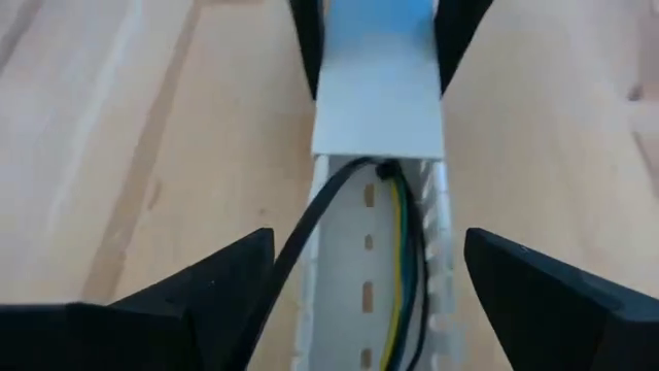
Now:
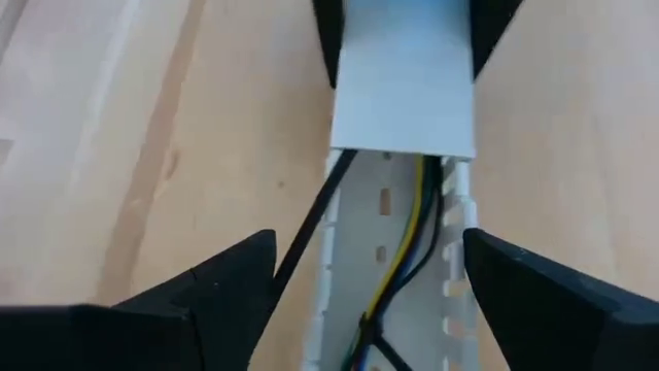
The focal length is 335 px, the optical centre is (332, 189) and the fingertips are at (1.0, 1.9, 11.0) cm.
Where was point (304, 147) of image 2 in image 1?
[284, 175]
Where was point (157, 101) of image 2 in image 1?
[141, 135]
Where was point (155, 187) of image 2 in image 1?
[137, 218]
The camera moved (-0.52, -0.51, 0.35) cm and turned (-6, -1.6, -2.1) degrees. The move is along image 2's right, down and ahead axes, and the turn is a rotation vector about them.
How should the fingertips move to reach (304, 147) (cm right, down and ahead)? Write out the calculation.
In image 1: (284, 175)
Lens distortion: small
Without the rotation = (284, 175) rotated by (6, 1.6, 2.1) degrees = (294, 138)
Parallax in x = 294 - 304 = -10 px
Pixels from centre = 294 - 332 = -38 px
Depth = (focal length * move right - pixels from centre * move ahead) / parallax = (335 * (-0.52) - (-38) * 0.35) / (-10) = (-174.2 - (-13.3)) / (-10) = -160.9 / (-10) = 16.1 cm
Right of the camera = (x - centre x) * depth / focal length = (304 - 332) * 16.1 / 335 = -1.3 cm
Down from the camera = (y - centre y) * depth / focal length = (147 - 189) * 16.1 / 335 = -2.0 cm
From the fingertips = (right, down, depth) - fingertips = (-1.3, -2.0, 16.1) - (1.0, 1.9, 11.0) = (-2.3, -3.9, 5.1) cm
Between the fingers? no
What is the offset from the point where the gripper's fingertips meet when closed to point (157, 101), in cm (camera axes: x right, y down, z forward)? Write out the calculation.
In image 1: (141, 135)
Lens distortion: small
Without the rotation = (141, 135) rotated by (6, 1.6, 2.1) degrees = (152, 92)
Parallax in y = 92 - 101 = -9 px, too small to triangulate
Depth by eye ~ 17.8 cm
Right of the camera = (x - centre x) * depth / focal length = (157 - 332) * 17.8 / 335 = -9.3 cm
Down from the camera = (y - centre y) * depth / focal length = (101 - 189) * 17.8 / 335 = -4.7 cm
From the fingertips = (right, down, depth) - fingertips = (-9.3, -4.7, 17.8) - (1.0, 1.9, 11.0) = (-10.3, -6.6, 6.8) cm
Between the fingers? no
